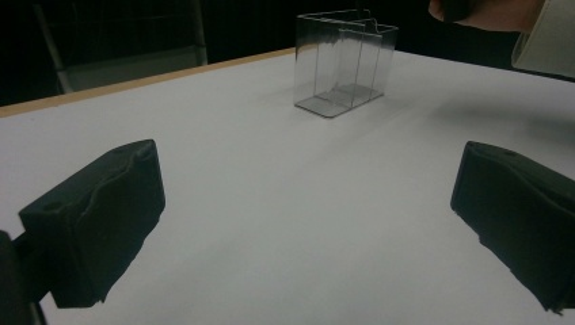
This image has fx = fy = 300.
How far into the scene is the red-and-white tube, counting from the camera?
I can't see the red-and-white tube here.
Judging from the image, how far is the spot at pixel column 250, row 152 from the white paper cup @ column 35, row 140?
There isn't a white paper cup in this view.
